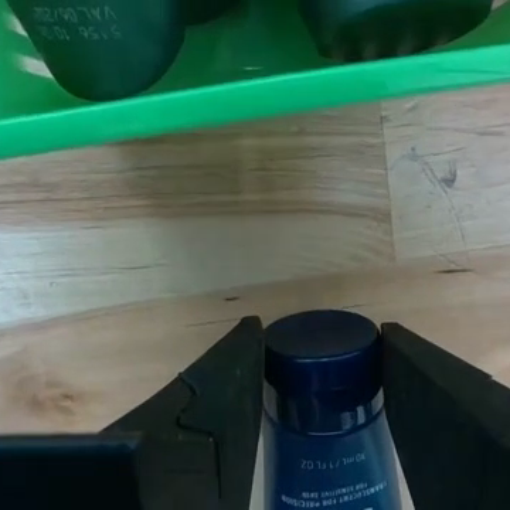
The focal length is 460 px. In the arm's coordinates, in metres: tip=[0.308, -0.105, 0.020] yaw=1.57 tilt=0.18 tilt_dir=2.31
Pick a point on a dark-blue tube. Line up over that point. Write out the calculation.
Dark-blue tube: pixel (329, 451)
Where the gripper would land: (321, 339)
Gap right in the image ≈ 0.000 m
Gap up in the image ≈ -0.023 m
Image right, in the arm's axes = (cos(yaw), sin(yaw)) = (cos(1.57), sin(1.57)) = (0.001, 1.000)
Image up, in the arm's axes = (-sin(yaw), cos(yaw)) = (-1.000, 0.001)
Move = gap right × image right + gap up × image up = 0.000 × (0.001, 1.000) + (-0.023) × (-1.000, 0.001) = (0.023, 0.000) m
New position = tip + move = (0.308, -0.105) + (0.023, 0.000) = (0.331, -0.105) m
Distance to move = √(0.023² + 0.000²) = 0.023 m
Lined up before the move (within 0.02 m)? 0.023 ≥ 0.02, so no
